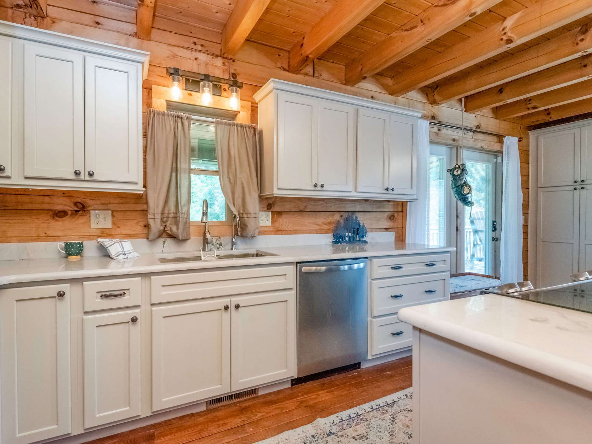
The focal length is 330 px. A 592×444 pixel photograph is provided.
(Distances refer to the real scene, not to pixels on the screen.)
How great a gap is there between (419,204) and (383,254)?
1.18 m

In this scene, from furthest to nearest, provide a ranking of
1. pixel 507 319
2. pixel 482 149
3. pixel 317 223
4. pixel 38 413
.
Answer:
pixel 482 149 → pixel 317 223 → pixel 38 413 → pixel 507 319

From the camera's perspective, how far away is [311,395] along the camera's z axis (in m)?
2.23

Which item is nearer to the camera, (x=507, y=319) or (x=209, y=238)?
(x=507, y=319)

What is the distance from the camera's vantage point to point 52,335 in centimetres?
166

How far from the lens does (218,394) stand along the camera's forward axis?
2034 mm

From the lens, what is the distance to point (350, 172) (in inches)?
112

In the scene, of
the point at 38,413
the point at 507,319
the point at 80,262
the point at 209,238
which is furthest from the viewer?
the point at 209,238

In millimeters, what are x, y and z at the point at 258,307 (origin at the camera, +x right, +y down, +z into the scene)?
(-242, 552, 2148)

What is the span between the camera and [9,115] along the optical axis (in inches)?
69.7

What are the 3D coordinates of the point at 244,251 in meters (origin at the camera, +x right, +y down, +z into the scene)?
(-0.40, 0.23, 2.58)

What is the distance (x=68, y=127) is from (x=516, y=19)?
3.01 m

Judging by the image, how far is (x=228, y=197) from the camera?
255cm

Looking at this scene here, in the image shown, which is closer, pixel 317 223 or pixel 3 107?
pixel 3 107

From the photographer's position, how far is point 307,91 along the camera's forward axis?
2613mm

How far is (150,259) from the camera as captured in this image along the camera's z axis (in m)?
2.09

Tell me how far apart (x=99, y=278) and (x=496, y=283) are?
425cm

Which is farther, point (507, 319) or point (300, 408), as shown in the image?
point (300, 408)

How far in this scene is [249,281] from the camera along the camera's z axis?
6.94 feet

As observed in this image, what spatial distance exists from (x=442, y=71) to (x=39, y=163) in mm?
3061

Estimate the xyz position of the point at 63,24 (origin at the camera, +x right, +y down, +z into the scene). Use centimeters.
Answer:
(-151, -129, 215)

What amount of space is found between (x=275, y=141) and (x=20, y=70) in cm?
153

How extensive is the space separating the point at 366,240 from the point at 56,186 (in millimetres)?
2519
